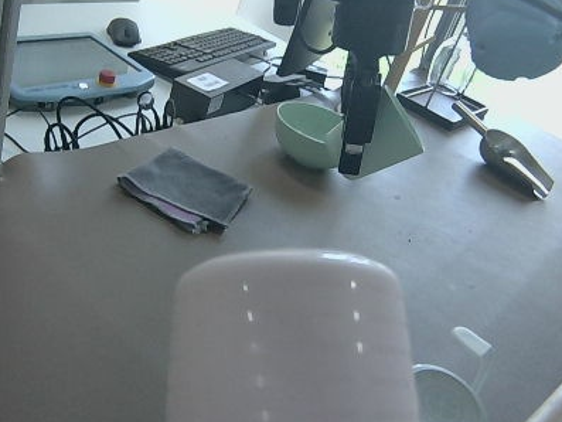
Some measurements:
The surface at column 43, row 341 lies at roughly 0.518 m from the camera.
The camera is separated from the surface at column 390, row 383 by 0.130 m.
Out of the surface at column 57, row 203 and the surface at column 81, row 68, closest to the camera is the surface at column 57, row 203.
